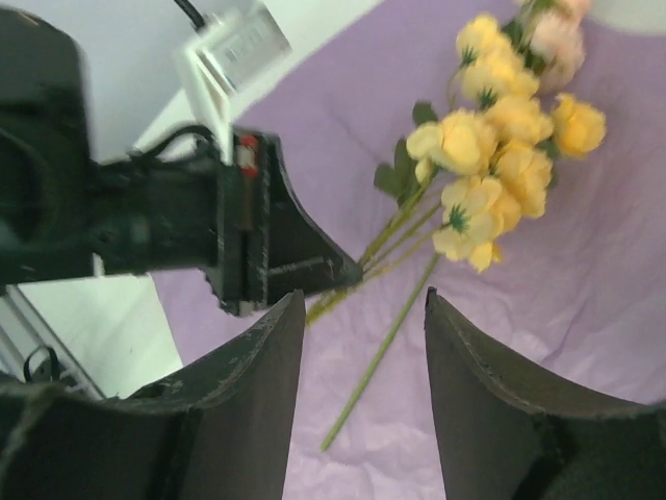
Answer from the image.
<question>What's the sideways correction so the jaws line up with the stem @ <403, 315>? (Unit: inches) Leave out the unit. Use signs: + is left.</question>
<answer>-1.2</answer>
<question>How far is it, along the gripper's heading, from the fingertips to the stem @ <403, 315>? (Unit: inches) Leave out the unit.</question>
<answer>4.8</answer>
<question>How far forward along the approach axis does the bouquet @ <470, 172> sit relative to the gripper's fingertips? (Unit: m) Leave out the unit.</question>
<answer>0.152</answer>
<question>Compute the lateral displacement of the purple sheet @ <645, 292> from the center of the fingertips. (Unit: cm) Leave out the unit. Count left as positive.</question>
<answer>-19.1</answer>
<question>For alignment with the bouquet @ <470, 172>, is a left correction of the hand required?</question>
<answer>No</answer>
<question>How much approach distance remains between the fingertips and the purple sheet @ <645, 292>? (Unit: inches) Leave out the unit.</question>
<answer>3.4</answer>
